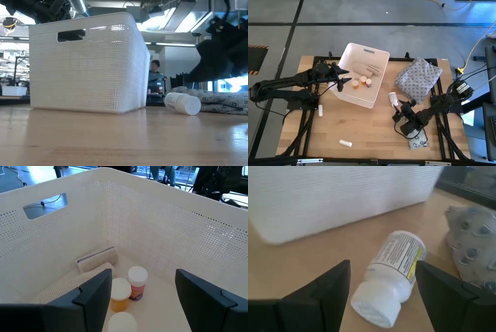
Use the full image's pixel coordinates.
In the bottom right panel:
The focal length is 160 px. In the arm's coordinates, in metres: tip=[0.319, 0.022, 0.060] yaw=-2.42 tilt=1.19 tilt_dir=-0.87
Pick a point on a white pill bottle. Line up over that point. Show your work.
White pill bottle: pixel (392, 272)
Going straight down, the gripper lands at: (380, 293)
Error right in the image ≈ 0.010 m
Error up in the image ≈ 0.018 m
Image right, in the arm's axes = (cos(yaw), sin(yaw)) = (cos(-2.42), sin(-2.42)) = (-0.751, -0.661)
Image up, in the arm's axes = (-sin(yaw), cos(yaw)) = (0.661, -0.751)
Move = error right × image right + error up × image up = 0.010 × (-0.751, -0.661) + 0.018 × (0.661, -0.751) = (0.004, -0.020) m
New position = tip + move = (0.319, 0.022) + (0.004, -0.020) = (0.323, 0.002) m
Distance to move = √(0.004² + (-0.020)²) = 0.02040 m
Lined up before moving (within 0.02 m)? 0.02040 ≥ 0.02, so no
